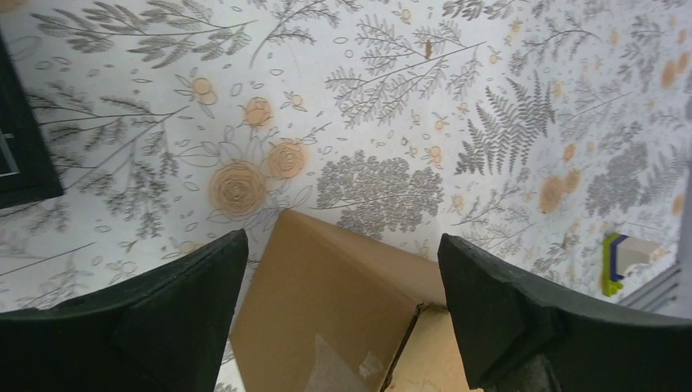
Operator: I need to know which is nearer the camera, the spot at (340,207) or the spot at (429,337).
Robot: The spot at (429,337).
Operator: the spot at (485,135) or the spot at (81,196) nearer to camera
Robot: The spot at (81,196).
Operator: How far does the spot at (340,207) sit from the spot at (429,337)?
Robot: 16.1cm.
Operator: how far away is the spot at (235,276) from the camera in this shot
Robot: 13.5cm.
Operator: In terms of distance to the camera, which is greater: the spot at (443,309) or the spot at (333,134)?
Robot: The spot at (333,134).
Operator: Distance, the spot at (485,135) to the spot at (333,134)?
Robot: 16.8cm.
